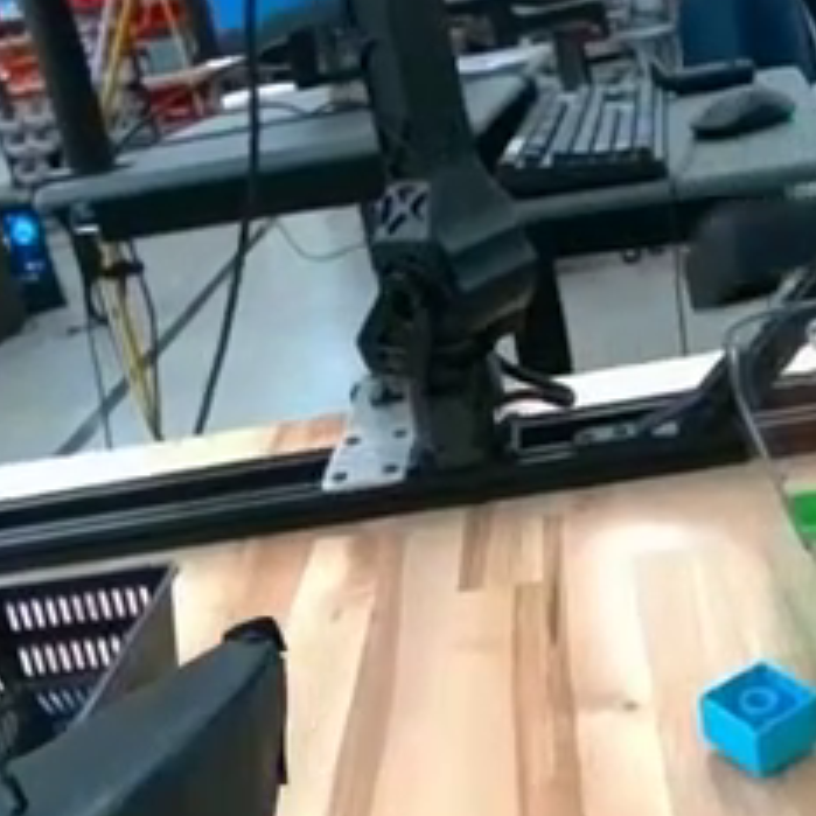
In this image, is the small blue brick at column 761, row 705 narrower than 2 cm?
No.

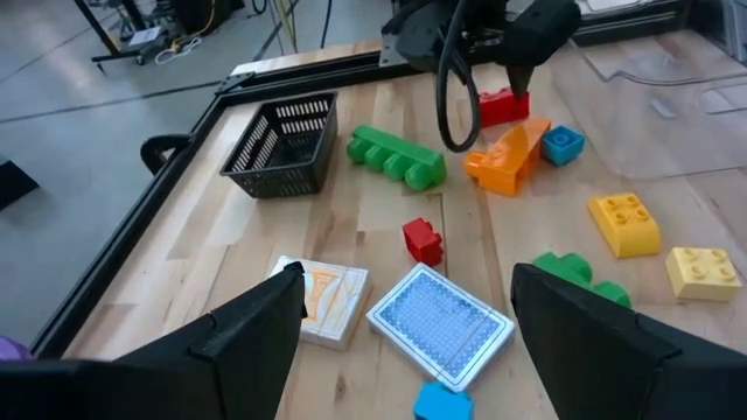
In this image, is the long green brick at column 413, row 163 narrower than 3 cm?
No.

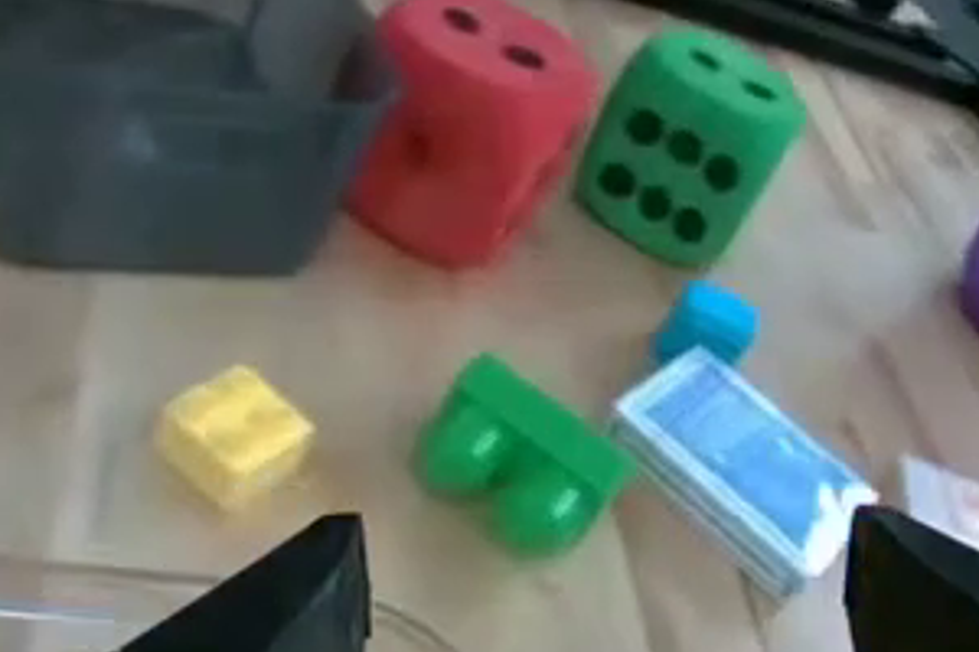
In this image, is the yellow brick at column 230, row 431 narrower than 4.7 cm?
Yes.

